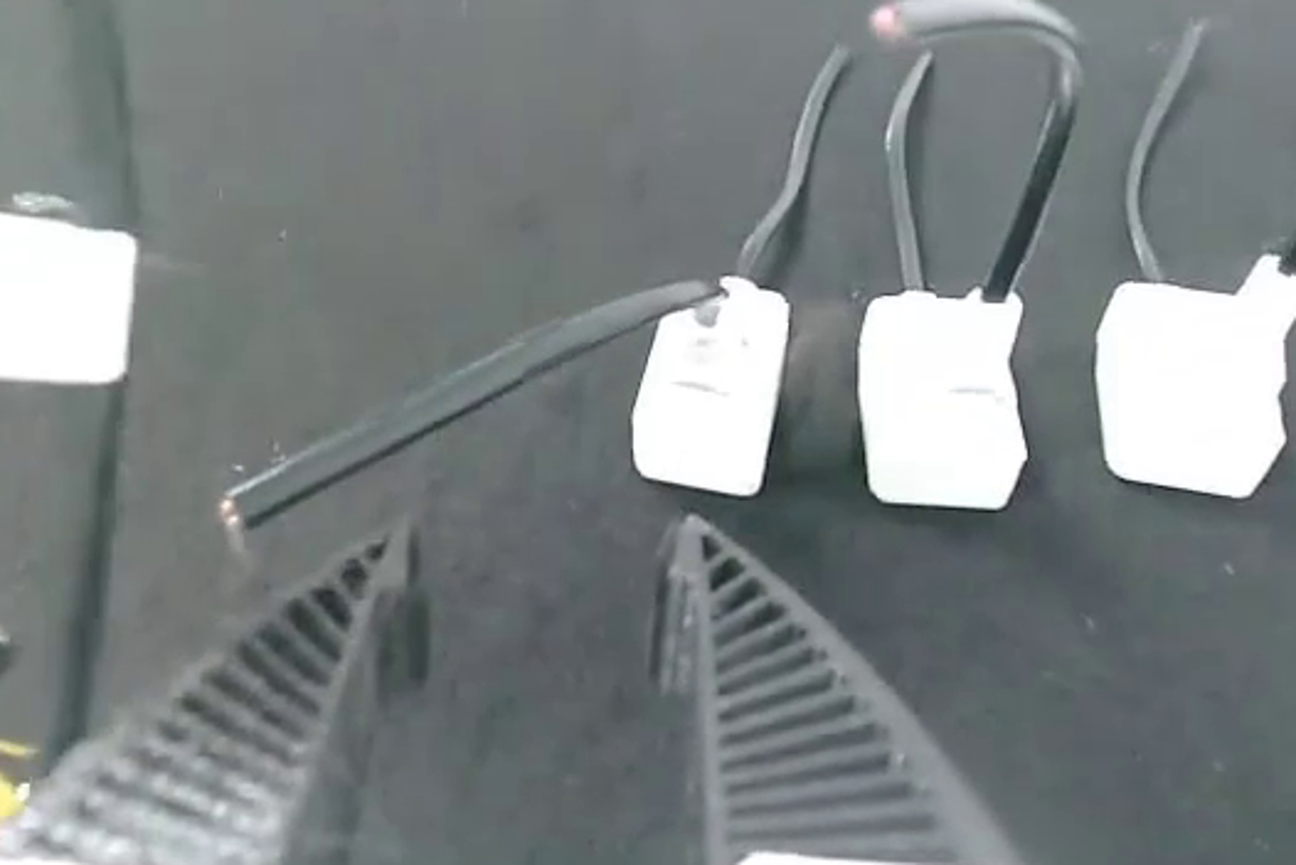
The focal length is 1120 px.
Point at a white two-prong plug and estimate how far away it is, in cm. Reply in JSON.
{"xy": [705, 405], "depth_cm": 25.2}
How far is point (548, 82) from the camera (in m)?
0.346
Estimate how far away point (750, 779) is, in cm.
9.0
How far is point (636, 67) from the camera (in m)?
0.345
